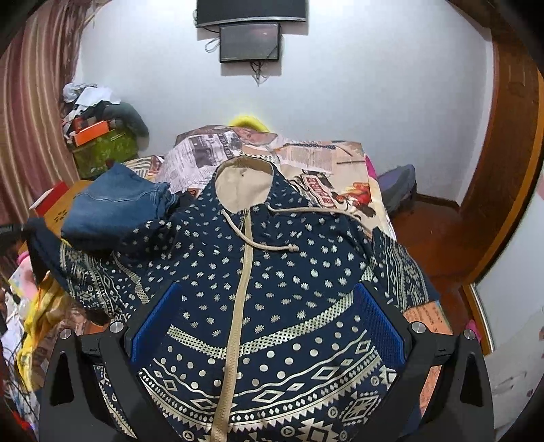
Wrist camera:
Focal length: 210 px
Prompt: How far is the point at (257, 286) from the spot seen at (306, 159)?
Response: about 54.1 centimetres

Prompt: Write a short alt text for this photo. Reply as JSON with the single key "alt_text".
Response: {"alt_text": "A navy patterned garment with a beige zip strip spread out in a room, with a robot gripper in the foreground"}

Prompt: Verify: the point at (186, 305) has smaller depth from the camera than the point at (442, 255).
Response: yep

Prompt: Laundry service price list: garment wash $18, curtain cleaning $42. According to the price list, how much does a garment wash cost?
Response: $18

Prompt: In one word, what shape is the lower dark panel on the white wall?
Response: rectangular

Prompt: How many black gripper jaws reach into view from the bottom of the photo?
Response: two

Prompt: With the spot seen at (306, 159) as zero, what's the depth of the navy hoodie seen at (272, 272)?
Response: about -39.4 centimetres

